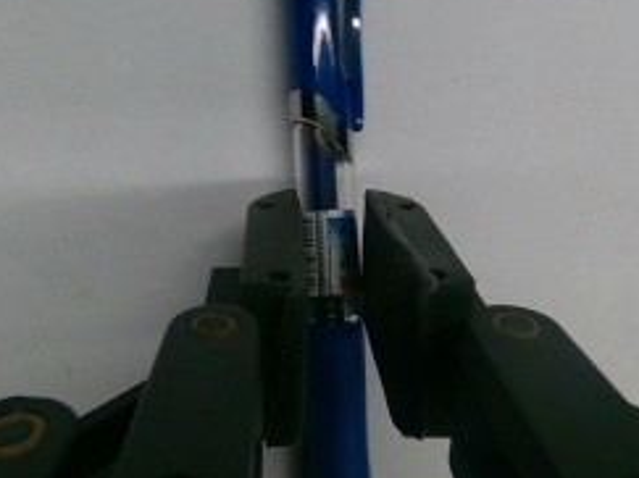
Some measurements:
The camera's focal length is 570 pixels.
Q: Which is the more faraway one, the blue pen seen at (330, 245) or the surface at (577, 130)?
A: surface at (577, 130)
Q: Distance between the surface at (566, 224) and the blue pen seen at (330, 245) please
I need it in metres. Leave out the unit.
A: 0.069
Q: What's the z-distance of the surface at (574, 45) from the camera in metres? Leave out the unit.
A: 0.138
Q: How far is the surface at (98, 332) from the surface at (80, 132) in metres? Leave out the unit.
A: 0.036
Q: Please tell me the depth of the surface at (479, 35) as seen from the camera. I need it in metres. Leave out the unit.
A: 0.130
